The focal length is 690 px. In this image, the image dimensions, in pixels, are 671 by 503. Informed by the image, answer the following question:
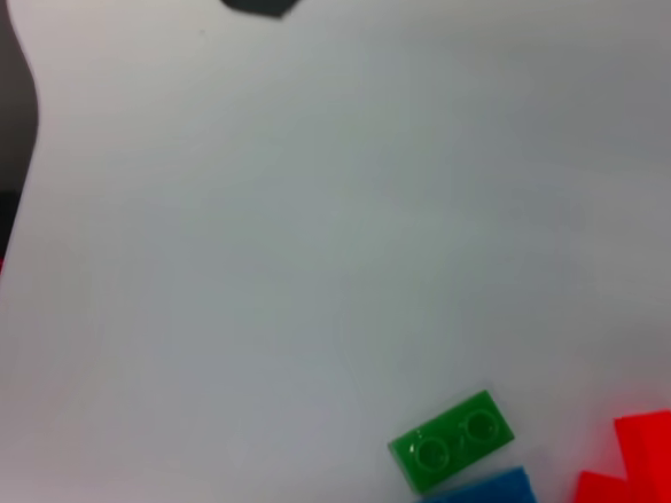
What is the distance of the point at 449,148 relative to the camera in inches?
8.96

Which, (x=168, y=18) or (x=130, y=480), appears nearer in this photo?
(x=130, y=480)

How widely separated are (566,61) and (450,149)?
0.171 ft

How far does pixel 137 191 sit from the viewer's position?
0.218m

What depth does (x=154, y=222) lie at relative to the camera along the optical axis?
21.6 centimetres

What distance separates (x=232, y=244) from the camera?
8.49 inches

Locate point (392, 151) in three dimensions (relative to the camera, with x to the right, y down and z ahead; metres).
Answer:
(0.019, -0.033, 0.226)

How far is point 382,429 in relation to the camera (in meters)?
0.203

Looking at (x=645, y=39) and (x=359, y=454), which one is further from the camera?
(x=645, y=39)

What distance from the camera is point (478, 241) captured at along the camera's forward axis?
0.721ft

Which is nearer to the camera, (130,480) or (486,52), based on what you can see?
(130,480)

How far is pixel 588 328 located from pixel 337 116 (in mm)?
104

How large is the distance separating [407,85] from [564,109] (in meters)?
0.053

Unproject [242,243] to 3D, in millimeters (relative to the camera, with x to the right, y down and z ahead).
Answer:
(-29, -2, 216)

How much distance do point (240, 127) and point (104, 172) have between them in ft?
0.147

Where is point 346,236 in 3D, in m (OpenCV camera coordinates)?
(0.004, -0.005, 0.218)

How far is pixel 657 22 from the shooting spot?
24.4 cm

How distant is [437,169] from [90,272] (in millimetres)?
113

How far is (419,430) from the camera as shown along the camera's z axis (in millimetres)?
202

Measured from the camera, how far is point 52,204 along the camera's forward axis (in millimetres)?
216

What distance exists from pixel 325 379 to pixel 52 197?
10.1 cm
